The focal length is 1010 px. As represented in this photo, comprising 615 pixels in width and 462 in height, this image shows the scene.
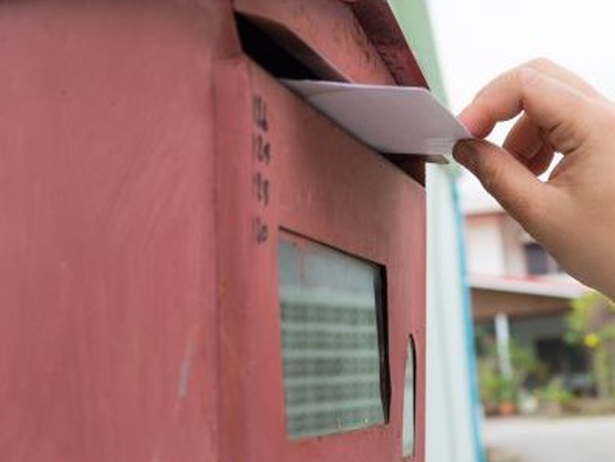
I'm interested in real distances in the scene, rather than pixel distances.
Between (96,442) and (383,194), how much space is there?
358 mm

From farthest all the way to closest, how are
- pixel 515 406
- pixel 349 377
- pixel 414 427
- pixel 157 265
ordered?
pixel 515 406, pixel 414 427, pixel 349 377, pixel 157 265

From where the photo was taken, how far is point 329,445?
71cm

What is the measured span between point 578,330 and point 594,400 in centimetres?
143

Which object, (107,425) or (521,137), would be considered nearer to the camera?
(107,425)

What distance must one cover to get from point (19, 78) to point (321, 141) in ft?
0.69

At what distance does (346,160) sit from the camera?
2.53 ft

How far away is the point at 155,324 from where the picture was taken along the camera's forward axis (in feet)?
1.93

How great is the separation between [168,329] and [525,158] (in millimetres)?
539

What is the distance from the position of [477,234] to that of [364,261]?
80.1 ft

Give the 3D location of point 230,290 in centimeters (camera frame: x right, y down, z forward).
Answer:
(-4, 3, 58)

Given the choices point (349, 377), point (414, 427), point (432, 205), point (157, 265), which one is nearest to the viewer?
point (157, 265)

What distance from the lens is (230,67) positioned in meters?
0.60

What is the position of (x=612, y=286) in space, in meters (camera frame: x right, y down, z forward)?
(0.27, 0.05, 0.90)

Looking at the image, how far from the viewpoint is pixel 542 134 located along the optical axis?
3.01ft

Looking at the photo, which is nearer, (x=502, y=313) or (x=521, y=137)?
(x=521, y=137)

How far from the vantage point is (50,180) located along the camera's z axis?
24.1 inches

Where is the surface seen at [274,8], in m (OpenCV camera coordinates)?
(-0.02, -0.14, 0.63)

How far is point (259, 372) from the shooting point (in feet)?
1.93

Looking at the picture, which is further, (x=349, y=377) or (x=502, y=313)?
(x=502, y=313)

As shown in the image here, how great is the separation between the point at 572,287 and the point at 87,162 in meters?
21.0

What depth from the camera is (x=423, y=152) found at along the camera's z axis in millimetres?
892

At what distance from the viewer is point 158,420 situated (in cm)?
58
